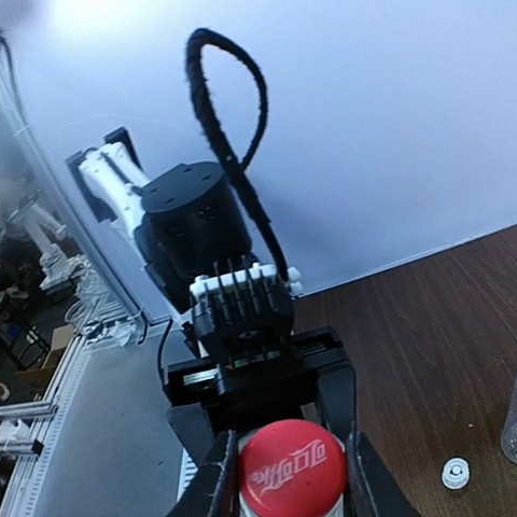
Operator: Which would a vertical shutter slit moving right-to-left across the frame expose first, the red cap at (293, 469) or the white cap at (456, 471)?
Robot: the white cap
Operator: If the camera image is displayed rotated a half-turn, which side, right or left, would the white cap at (456, 471) be on relative to the red cap at (293, 469)?
Robot: left
Operator: Which would a lidar pulse from the camera bounce back from later: the white cap at (456, 471) or the red cap at (293, 469)?
Robot: the white cap
Operator: Sorting objects by depth in ascending order, with depth measured from the camera, which comes last, the white cap at (456, 471) or the red cap at (293, 469)?
Robot: the white cap
